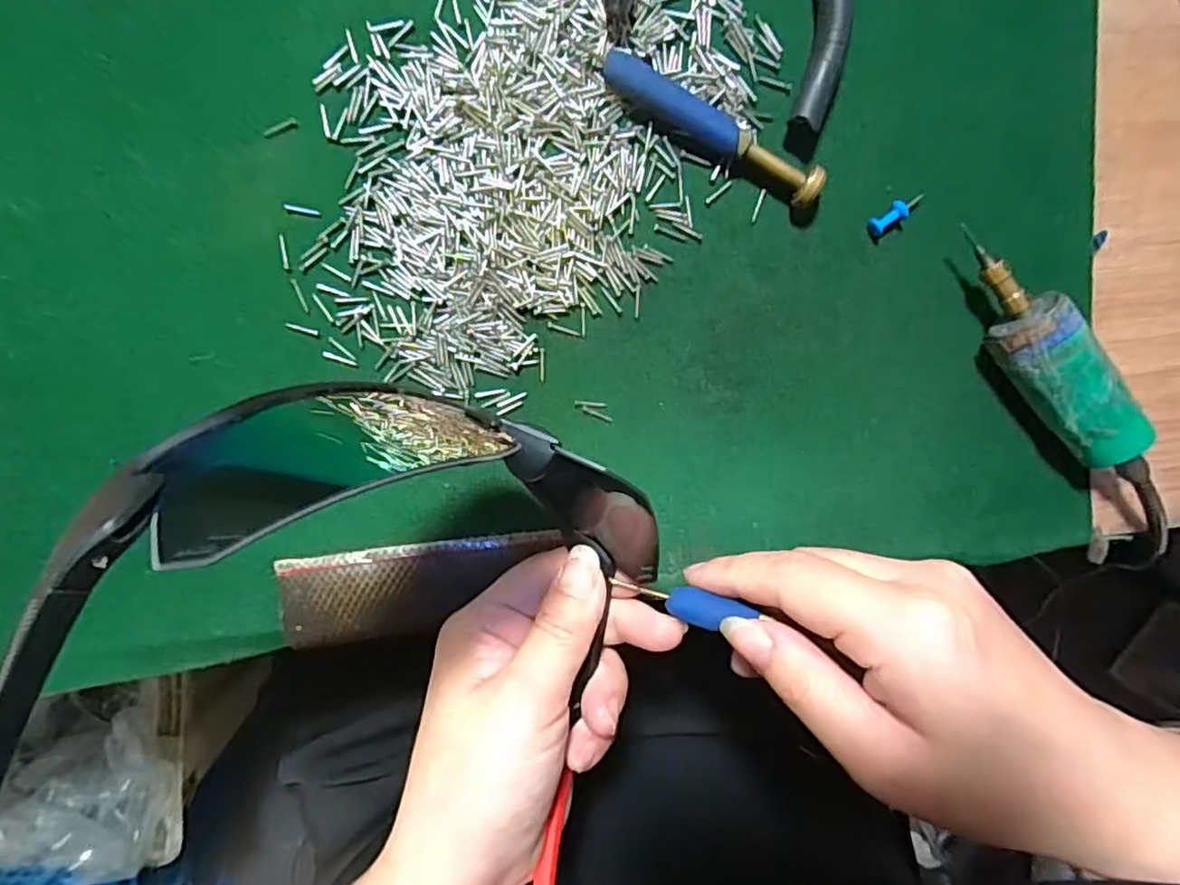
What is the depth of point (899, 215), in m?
0.24
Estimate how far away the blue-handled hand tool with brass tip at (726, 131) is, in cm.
22.7
